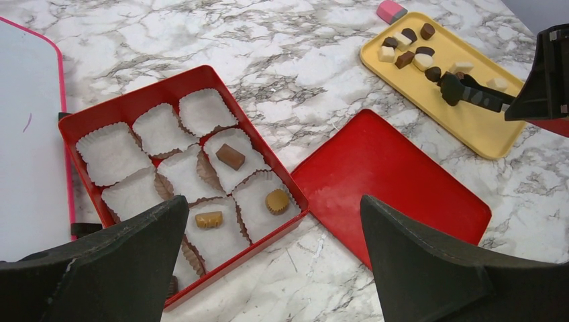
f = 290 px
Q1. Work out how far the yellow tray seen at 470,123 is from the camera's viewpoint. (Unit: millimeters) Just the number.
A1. 503

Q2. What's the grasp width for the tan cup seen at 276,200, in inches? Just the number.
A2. 1.2

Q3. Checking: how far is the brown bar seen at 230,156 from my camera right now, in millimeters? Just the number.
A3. 390

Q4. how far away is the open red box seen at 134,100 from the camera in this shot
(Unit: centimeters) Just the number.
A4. 37.7

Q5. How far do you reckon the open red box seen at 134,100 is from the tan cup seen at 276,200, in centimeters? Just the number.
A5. 22.6

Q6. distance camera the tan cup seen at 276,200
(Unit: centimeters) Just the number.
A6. 37.1

